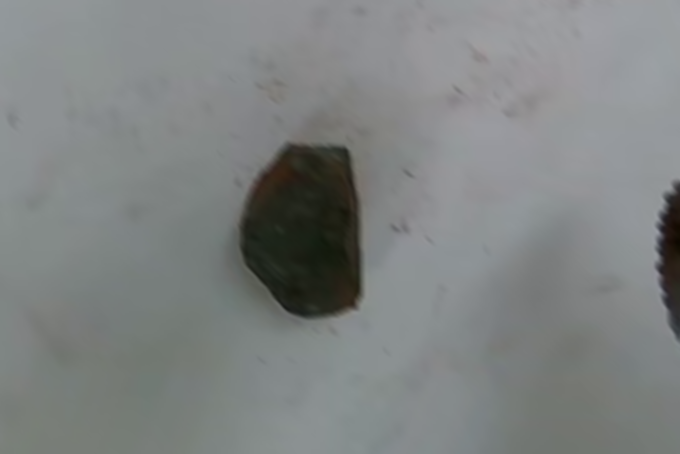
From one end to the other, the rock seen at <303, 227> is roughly one inch.
